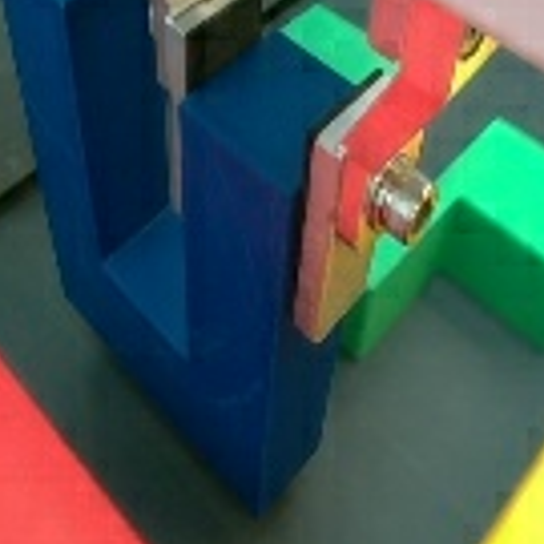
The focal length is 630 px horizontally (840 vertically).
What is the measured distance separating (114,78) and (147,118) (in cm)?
1.9

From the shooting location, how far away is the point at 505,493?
0.22 m

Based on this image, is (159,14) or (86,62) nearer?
(159,14)

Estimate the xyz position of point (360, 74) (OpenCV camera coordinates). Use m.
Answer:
(0.039, -0.065, 0.294)

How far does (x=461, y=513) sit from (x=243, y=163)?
0.13m

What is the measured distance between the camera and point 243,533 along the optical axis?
0.20 m

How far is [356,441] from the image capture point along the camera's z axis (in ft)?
0.74

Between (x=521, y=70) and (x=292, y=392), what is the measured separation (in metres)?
0.25

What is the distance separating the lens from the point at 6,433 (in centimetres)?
15.5

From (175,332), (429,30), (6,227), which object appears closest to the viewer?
(429,30)

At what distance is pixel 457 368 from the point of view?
0.805 ft

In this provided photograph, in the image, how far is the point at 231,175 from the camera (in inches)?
5.35

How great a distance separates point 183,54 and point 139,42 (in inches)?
2.02

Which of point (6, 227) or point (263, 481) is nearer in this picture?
point (263, 481)

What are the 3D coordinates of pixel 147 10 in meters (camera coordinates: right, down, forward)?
(-0.035, -0.054, 0.179)

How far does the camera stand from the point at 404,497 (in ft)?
0.70

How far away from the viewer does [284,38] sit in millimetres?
155

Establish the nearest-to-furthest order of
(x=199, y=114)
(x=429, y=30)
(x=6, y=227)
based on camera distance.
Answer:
(x=429, y=30)
(x=199, y=114)
(x=6, y=227)

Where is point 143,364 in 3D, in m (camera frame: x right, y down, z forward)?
(-0.044, 0.024, 0.211)

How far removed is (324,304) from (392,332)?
121 millimetres

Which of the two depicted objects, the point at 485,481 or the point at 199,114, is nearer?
the point at 199,114

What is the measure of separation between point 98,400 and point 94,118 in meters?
0.08

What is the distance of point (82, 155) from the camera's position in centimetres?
18.3
